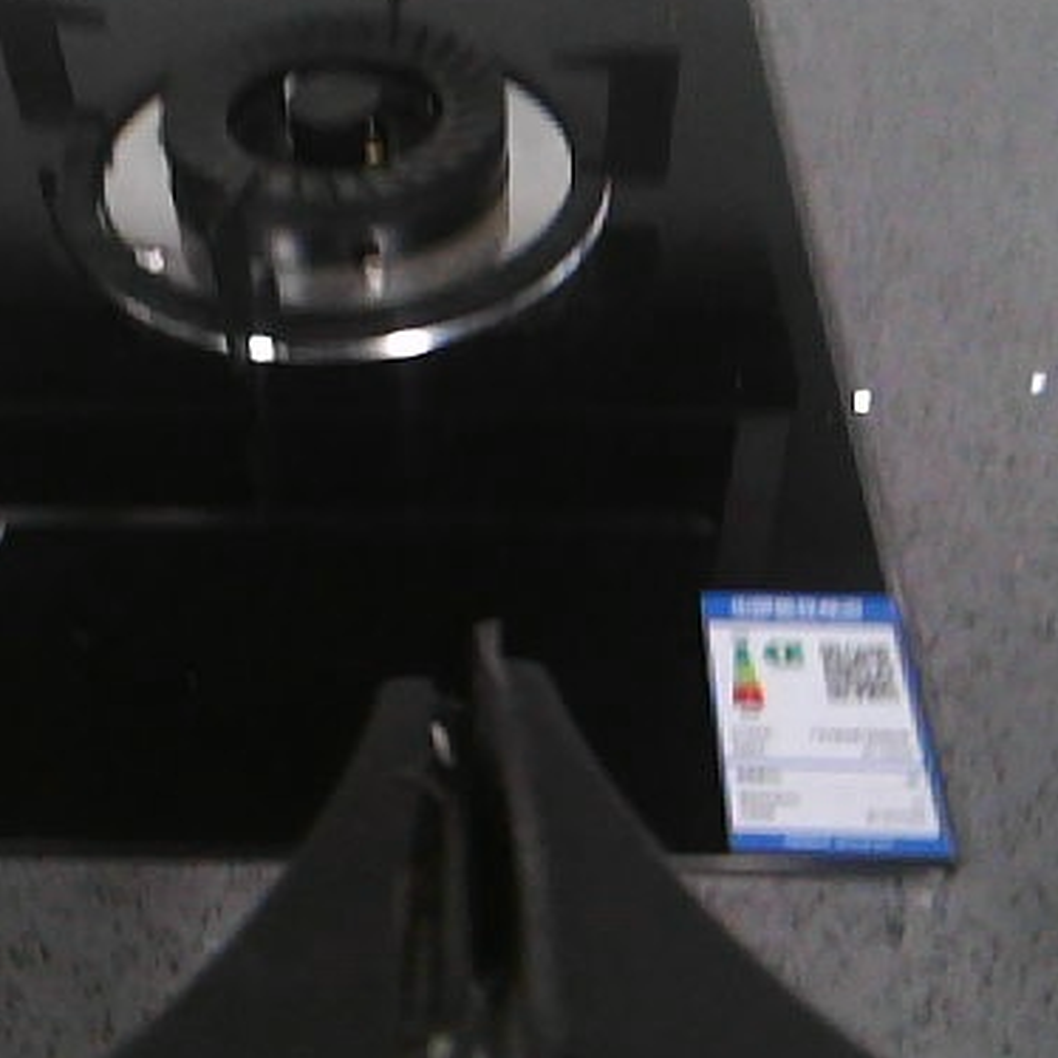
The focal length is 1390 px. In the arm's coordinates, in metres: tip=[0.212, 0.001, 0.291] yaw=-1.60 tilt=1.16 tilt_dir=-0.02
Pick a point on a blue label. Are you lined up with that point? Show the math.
Blue label: at (824, 725)
Going straight down, the gripper lands: below the picture
Gap right in the picture ≈ 0.075 m
Gap up in the picture ≈ 0.113 m
Picture right, in the arm's axes = (cos(yaw), sin(yaw)) = (cos(-1.60), sin(-1.60)) = (-0.029, -1.000)
Picture up, in the arm's axes = (-sin(yaw), cos(yaw)) = (1.000, -0.029)
Move = gap right × picture right + gap up × picture up = 0.075 × (-0.029, -1.000) + 0.113 × (1.000, -0.029) = (0.111, -0.078) m
Goal = tip + move = (0.212, 0.001) + (0.111, -0.078) = (0.323, -0.077) m
Length of the move = √(0.111² + (-0.078)²) = 0.136 m
Lined up (within 0.02 m)? 0.136 ≥ 0.02, so no
